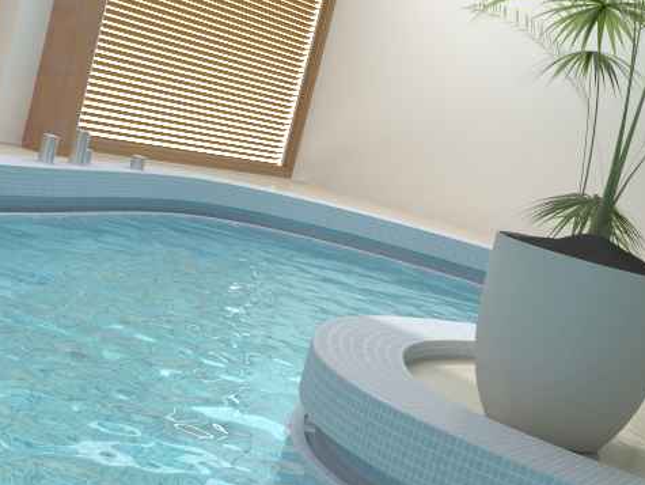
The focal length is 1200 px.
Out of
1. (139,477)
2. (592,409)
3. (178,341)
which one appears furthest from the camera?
(178,341)

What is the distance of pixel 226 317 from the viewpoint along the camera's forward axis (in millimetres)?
6265

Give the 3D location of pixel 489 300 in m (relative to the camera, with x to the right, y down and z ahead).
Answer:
(0.56, 0.20, 4.18)

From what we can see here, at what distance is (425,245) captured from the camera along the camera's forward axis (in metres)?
10.8

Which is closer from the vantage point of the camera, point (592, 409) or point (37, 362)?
point (592, 409)

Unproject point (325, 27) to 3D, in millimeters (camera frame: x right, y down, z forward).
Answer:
(26, -2497, 14053)

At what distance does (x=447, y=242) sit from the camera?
10.8 metres

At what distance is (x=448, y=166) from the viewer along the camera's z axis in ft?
44.0

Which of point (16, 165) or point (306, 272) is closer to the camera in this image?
point (16, 165)

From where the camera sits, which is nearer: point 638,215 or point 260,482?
point 260,482

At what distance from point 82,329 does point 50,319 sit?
0.15 meters

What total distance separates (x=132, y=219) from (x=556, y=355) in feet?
18.4

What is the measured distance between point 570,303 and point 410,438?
0.70 m

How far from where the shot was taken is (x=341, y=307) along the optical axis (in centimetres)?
755

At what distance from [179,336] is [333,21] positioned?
30.0ft

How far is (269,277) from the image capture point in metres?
8.00

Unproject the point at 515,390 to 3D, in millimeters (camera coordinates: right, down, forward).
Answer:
(636, 491, 4090)

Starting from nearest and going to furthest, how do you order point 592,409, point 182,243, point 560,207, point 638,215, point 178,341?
point 592,409, point 560,207, point 178,341, point 182,243, point 638,215

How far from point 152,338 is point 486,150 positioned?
27.6 feet

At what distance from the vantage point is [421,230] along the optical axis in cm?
1085

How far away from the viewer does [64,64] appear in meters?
9.63

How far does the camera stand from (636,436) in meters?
4.70

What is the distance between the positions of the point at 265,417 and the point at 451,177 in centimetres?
911
